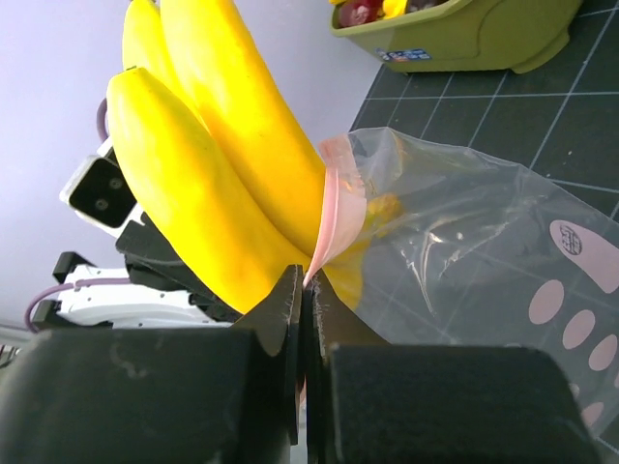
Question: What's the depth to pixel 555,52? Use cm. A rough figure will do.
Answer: 47 cm

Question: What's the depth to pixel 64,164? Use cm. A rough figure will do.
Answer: 62 cm

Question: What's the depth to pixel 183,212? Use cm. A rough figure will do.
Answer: 13 cm

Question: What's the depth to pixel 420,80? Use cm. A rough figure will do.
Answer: 68 cm

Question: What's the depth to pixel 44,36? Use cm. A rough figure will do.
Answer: 57 cm

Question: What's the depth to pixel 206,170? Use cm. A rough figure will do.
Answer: 13 cm

